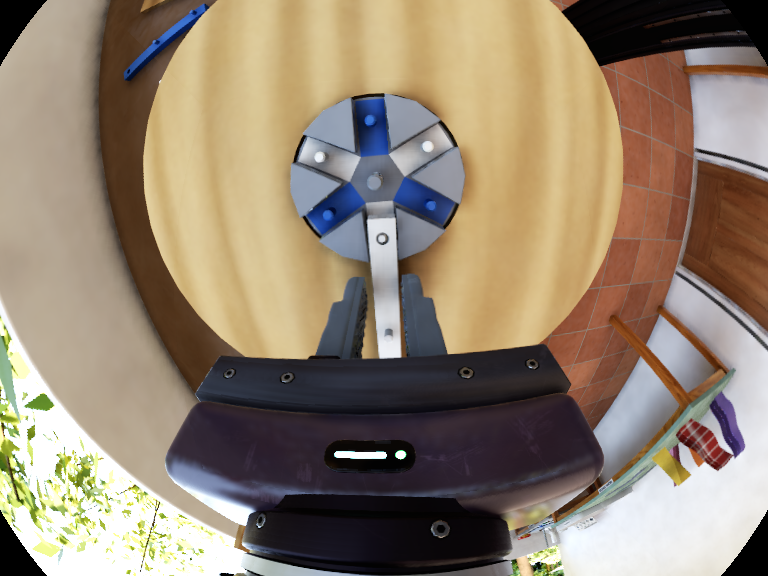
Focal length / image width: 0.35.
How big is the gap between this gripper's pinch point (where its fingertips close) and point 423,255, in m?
0.034

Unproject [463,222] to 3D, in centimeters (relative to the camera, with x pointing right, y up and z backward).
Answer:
(4.9, 4.1, -15.8)

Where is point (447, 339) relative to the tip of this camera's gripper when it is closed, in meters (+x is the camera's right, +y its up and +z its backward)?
(0.049, -0.039, -0.036)

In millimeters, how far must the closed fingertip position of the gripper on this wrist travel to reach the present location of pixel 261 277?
89

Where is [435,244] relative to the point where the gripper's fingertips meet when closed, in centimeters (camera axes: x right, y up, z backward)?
(3.2, 2.9, -0.1)

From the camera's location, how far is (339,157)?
14.1 centimetres

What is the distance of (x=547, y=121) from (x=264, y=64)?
7.02 inches

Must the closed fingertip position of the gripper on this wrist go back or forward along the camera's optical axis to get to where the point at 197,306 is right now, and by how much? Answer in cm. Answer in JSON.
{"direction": "forward", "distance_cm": 2.7}

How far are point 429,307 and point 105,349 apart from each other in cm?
48.5

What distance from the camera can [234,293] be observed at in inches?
7.26

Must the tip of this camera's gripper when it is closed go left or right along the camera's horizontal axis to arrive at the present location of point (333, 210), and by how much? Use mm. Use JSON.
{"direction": "left", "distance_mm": 30}

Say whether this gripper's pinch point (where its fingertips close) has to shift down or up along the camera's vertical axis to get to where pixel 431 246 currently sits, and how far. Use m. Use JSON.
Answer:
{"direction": "up", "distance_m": 0.027}

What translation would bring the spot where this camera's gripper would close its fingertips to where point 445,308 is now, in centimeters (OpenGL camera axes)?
(4.4, -1.4, -2.3)

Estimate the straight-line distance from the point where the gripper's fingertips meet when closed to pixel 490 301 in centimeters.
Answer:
8.0

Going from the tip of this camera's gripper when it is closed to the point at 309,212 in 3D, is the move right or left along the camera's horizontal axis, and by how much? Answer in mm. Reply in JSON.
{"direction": "left", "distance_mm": 46}

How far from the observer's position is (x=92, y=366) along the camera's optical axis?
215mm

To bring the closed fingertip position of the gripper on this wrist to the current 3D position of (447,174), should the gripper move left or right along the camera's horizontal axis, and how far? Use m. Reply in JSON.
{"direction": "right", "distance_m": 0.035}

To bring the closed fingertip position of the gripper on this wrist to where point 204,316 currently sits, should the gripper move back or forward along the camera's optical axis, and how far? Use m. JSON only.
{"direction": "forward", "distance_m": 0.032}

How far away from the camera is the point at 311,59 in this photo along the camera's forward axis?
11.1cm

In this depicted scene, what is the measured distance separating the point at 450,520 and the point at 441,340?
0.241ft
